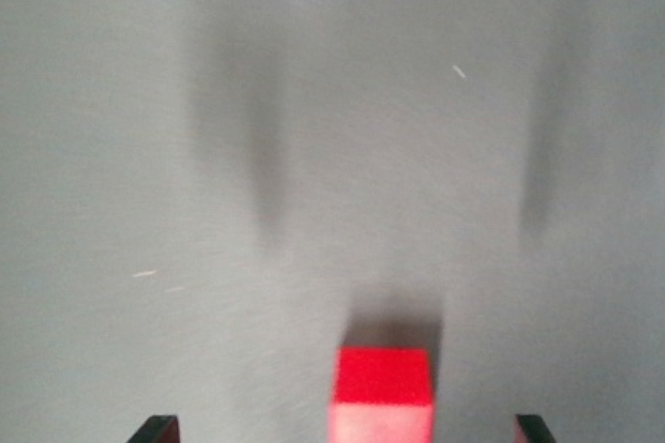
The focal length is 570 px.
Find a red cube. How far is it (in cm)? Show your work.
Position in the image: (383, 391)
Endpoints: (329, 416), (433, 416)
Size in pixels = 433 - 329 = 104 px
Actual size ≈ 3.4 cm
Depth = focal length · actual size / size in pixels = 570 · 3.4 / 104 = 18.6 cm
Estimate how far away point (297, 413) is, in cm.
23.2
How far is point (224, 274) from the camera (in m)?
0.21
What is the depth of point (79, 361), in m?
0.22
